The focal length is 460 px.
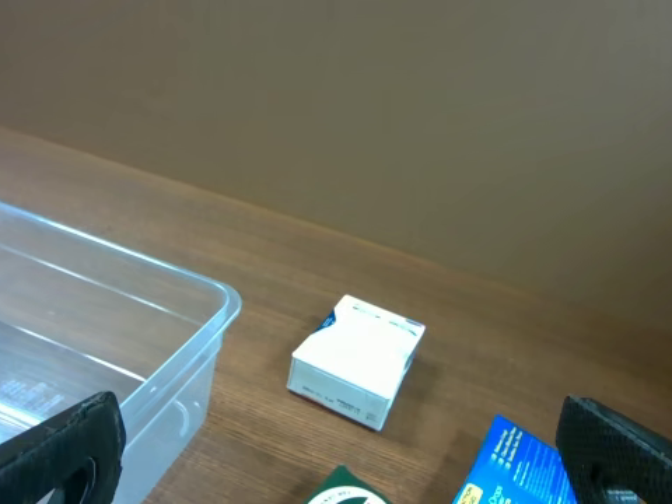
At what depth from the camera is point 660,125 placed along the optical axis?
486mm

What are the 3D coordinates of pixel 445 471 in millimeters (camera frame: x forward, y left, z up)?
(316, -77, -154)

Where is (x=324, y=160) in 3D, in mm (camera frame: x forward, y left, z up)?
(606, 15, 122)

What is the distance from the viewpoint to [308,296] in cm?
47.7

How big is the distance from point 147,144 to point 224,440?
505 millimetres

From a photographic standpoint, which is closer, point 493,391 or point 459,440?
point 459,440

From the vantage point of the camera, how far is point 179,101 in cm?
62.8

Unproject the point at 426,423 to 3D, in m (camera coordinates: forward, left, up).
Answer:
(0.353, -0.071, -0.134)

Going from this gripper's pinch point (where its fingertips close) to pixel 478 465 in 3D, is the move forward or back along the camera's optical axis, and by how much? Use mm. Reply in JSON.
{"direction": "forward", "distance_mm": 189}

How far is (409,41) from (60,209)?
0.44 metres

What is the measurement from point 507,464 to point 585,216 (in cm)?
37.2

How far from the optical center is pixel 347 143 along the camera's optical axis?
58.9 cm

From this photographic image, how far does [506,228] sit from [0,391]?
0.53m

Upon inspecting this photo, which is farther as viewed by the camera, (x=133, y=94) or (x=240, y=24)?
(x=133, y=94)

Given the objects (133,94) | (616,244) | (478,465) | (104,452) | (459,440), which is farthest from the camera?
(133,94)

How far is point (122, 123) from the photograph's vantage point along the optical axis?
666 mm

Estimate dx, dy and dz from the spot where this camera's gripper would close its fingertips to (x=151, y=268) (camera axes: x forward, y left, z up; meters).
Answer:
(0.189, 0.116, 0.025)

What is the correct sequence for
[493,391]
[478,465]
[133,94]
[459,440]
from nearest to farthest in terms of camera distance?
[478,465]
[459,440]
[493,391]
[133,94]

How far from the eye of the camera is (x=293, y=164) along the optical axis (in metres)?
0.62

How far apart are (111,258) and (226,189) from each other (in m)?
0.39

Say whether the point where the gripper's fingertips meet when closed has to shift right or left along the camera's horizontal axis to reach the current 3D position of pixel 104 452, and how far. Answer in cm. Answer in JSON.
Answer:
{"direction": "left", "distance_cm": 4.8}

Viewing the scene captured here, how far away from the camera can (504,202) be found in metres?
0.57

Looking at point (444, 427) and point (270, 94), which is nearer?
point (444, 427)

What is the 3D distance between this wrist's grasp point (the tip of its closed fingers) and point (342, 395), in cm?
24.8

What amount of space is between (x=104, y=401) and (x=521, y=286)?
59.9 centimetres

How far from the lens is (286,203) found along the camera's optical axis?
0.65 meters

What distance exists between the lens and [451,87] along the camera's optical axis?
1.728ft
